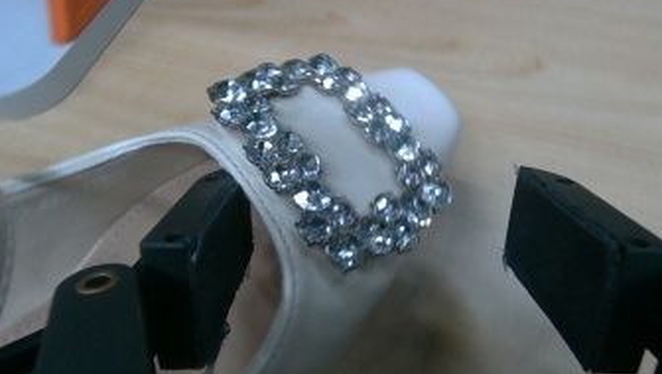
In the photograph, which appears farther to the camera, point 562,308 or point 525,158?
point 525,158

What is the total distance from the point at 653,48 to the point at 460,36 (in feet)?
0.252

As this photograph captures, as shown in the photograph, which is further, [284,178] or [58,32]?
[58,32]

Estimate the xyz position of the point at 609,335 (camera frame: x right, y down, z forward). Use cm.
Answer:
(4.5, 2.4, 6.8)

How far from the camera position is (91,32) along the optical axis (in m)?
0.165

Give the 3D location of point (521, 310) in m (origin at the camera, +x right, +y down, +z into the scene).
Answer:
(0.055, 0.036, 0.124)

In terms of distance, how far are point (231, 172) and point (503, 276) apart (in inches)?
3.45

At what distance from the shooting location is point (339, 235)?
0.090 meters

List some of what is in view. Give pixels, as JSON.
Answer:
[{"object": "rhinestone buckle", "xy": [331, 156]}]

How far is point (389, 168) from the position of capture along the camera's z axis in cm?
10.0

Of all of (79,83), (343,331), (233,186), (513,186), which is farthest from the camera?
(79,83)

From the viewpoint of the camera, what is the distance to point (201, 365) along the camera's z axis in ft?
0.234

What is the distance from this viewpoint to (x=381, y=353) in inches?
4.70

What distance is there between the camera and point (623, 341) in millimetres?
69

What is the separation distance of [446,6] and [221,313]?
158 mm

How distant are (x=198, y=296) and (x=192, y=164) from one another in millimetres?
64

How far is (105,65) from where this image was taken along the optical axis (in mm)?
170

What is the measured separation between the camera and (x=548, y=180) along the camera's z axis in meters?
0.089
